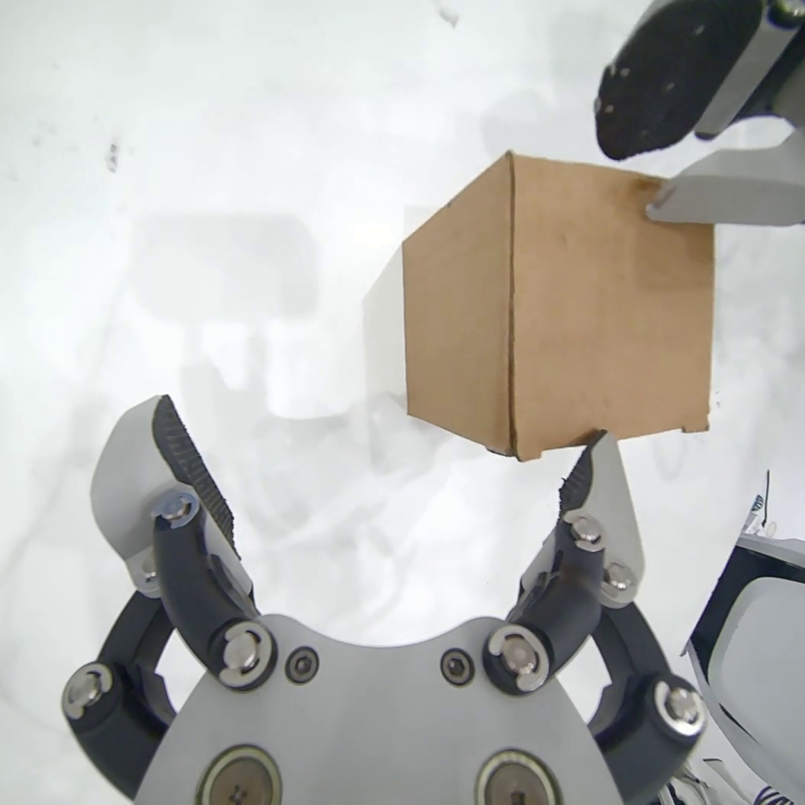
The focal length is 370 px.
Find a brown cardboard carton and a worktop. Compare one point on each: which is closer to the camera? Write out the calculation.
Brown cardboard carton: at (559, 304), depth ≈ 9.9 cm
Worktop: at (56, 230), depth ≈ 12.7 cm
Compare the depths: 9.9 < 12.7
Closer to the camera: brown cardboard carton
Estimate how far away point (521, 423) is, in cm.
10.0
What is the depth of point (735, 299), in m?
0.229
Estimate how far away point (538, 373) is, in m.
0.100
